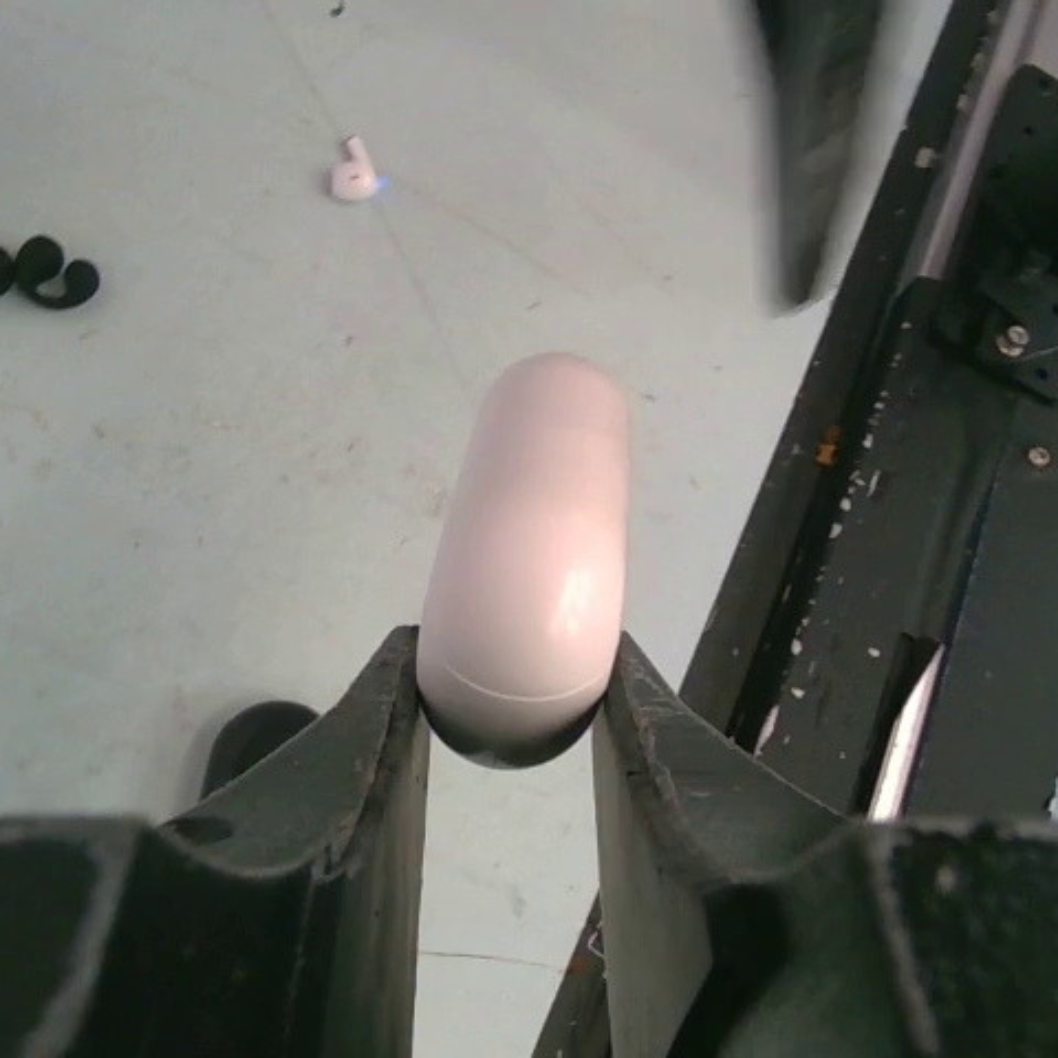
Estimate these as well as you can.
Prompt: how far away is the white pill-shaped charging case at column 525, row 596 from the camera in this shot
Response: Approximately 11cm.

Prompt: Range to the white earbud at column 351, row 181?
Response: Its depth is about 37cm.

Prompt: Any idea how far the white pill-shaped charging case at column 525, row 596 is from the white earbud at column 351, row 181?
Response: approx 30cm

